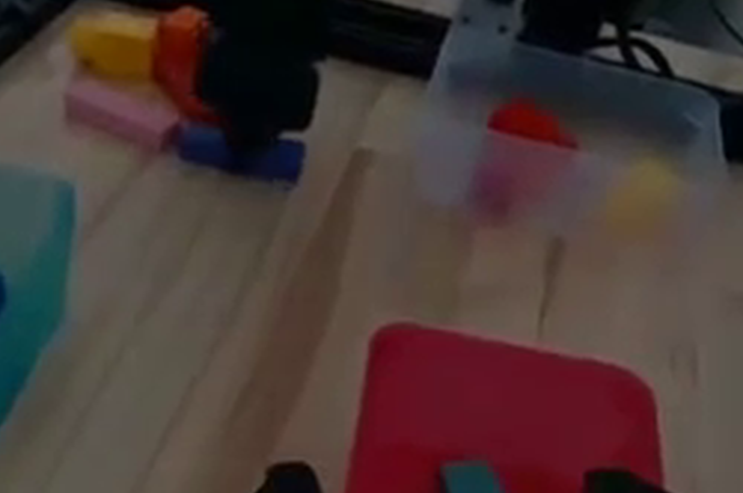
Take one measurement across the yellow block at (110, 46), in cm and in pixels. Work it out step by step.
Actual size ≈ 5.5 cm
Edges: (72, 46), (153, 46)
Size in the image = 153 - 72 = 81 px
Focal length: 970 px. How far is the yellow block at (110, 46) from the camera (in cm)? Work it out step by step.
Distance from the camera = focal length × actual size / size in the image = 970 × 5.5 / 81 = 65.9 cm
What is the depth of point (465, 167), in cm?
59.6
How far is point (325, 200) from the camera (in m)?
0.60
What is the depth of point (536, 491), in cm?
45.4
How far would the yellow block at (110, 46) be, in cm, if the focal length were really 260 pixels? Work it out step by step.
Distance from the camera = focal length × actual size / size in the image = 260 × 5.5 / 81 = 17.7 cm
